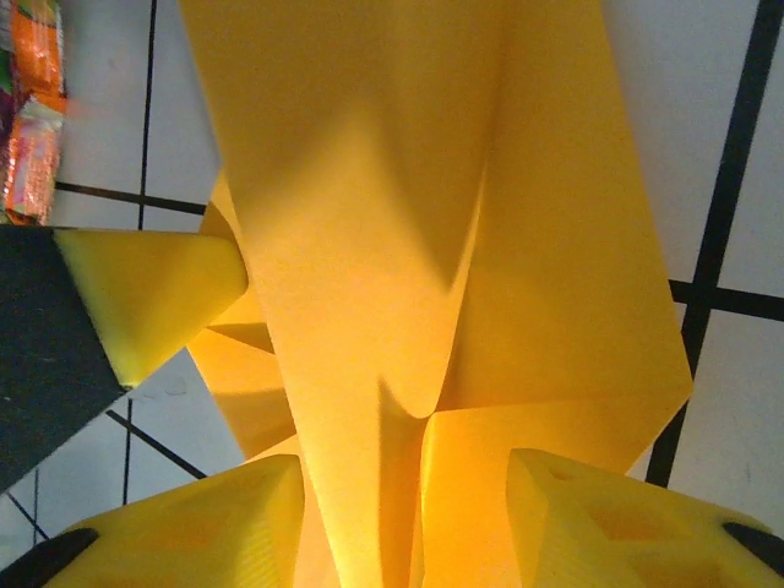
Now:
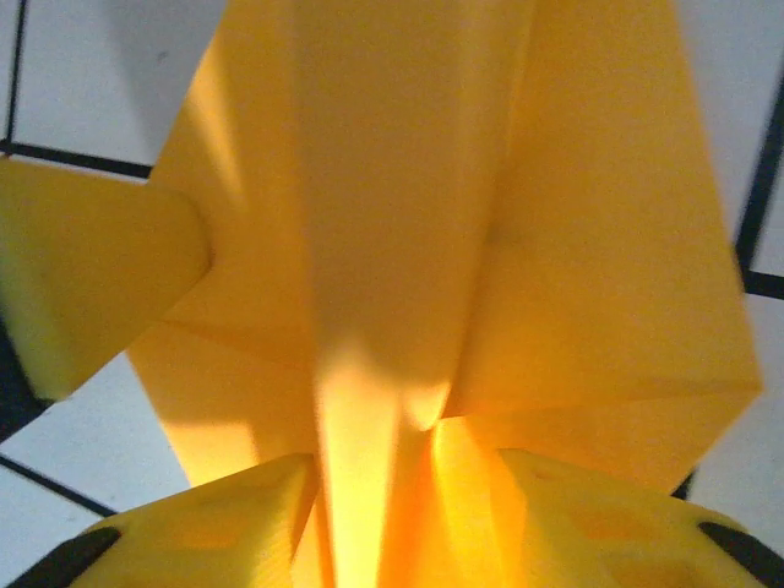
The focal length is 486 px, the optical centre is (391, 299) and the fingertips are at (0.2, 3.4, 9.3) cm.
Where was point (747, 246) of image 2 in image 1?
[711, 265]
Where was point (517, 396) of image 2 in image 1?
[499, 393]
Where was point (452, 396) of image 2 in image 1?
[444, 393]
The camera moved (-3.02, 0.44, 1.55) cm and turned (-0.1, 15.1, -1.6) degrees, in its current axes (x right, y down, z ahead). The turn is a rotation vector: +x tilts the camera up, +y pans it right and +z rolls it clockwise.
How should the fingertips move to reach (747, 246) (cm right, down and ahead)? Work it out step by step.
Same point in image 1: (711, 265)
Lens distortion: small
Corrected for the turn = (711, 265) rotated by (0.1, -15.1, 1.6) degrees = (552, 275)
Shift in x = 552 - 747 = -195 px
Pixels from centre = 552 - 391 = 161 px
Depth = (focal length * move right - pixels from centre * move ahead) / shift = (486 * (-3.02) - 161 * 1.55) / (-195) = (-1467.72 - 249.55) / (-195) = -1717.27 / (-195) = 8.8 cm
Right of the camera = (x - centre x) * depth / focal length = (747 - 391) * 8.8 / 486 = 6.4 cm
Down from the camera = (y - centre y) * depth / focal length = (246 - 299) * 8.8 / 486 = -1.0 cm
From the fingertips = (right, down, depth) - fingertips = (6.4, -1.0, 8.8) - (0.2, 3.4, 9.3) = (6.2, -4.4, -0.5) cm
Is that point where the fingertips would close? no
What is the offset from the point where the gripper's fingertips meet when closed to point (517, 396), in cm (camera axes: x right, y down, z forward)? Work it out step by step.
Same point in image 1: (499, 393)
Lens distortion: small
Corrected for the turn = (499, 393) rotated by (0.1, -15.1, 1.6) degrees = (367, 391)
Shift in x = 367 - 517 = -150 px
Pixels from centre = 367 - 391 = -24 px
Depth = (focal length * move right - pixels from centre * move ahead) / shift = (486 * (-3.02) - (-24) * 1.55) / (-150) = (-1467.72 - (-37.2)) / (-150) = -1430.52 / (-150) = 9.5 cm
Right of the camera = (x - centre x) * depth / focal length = (517 - 391) * 9.5 / 486 = 2.5 cm
Down from the camera = (y - centre y) * depth / focal length = (396 - 299) * 9.5 / 486 = 1.9 cm
From the fingertips = (right, down, depth) - fingertips = (2.5, 1.9, 9.5) - (0.2, 3.4, 9.3) = (2.3, -1.5, 0.2) cm
Is that point where the fingertips would close? maybe
